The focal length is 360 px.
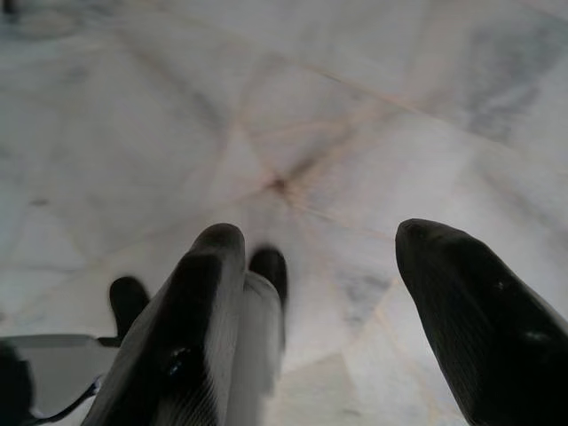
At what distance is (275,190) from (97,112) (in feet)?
1.661

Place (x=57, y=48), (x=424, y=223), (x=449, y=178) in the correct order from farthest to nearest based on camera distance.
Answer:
1. (x=57, y=48)
2. (x=449, y=178)
3. (x=424, y=223)

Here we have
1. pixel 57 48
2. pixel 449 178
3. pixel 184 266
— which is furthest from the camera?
pixel 57 48

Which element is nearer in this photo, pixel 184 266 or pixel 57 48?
pixel 184 266

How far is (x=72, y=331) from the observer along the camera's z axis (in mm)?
657

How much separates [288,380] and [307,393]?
0.130 ft

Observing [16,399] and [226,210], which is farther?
[226,210]

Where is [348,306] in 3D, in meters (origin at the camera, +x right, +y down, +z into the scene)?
(0.113, 0.170, 0.633)

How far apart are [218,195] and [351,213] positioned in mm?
242

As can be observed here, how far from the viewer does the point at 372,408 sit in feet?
2.042

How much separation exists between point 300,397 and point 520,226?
0.488 m

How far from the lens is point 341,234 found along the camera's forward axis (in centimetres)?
63.9

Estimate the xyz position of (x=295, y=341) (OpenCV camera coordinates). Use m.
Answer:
(0.020, 0.233, 0.637)

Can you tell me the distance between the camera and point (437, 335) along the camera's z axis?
8.0 cm

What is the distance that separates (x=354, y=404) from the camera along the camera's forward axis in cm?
62.5

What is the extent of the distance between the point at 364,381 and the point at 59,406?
46.5 cm

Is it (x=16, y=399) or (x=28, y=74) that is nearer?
(x=16, y=399)

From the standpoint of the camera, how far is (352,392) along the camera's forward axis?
2.054 ft

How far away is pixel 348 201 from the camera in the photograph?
2.101 feet

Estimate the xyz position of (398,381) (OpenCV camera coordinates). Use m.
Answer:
(0.200, 0.297, 0.622)

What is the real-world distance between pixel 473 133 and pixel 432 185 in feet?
0.394

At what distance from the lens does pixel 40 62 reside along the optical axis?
0.872 m

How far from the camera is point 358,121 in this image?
25.44 inches
